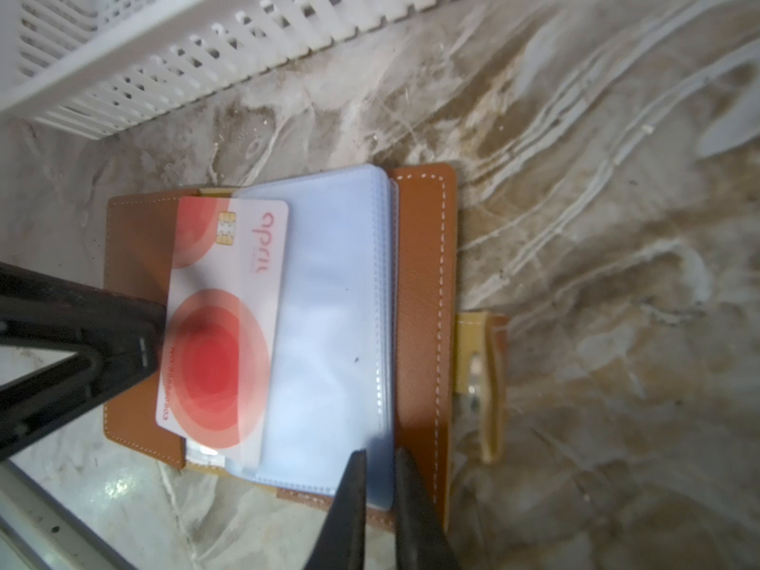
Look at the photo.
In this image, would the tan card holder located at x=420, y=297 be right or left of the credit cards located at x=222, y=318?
right
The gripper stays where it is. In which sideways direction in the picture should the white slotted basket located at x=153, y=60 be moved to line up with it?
right
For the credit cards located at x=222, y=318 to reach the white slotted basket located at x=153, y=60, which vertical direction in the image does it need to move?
up
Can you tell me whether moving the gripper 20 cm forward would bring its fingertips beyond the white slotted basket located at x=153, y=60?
yes
